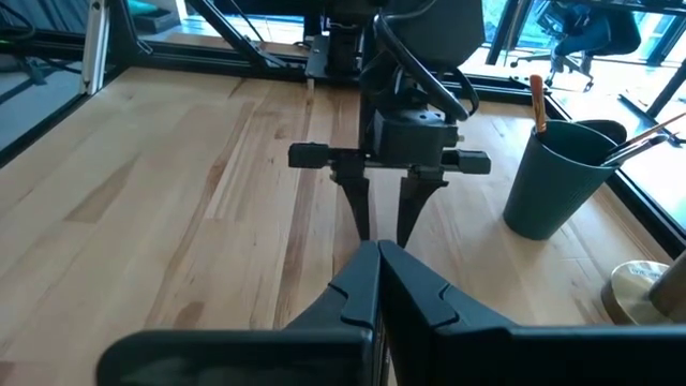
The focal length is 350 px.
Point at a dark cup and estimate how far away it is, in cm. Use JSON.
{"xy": [558, 178], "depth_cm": 31.0}
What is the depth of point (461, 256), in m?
0.34
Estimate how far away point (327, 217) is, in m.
0.36
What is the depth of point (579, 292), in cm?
32.4
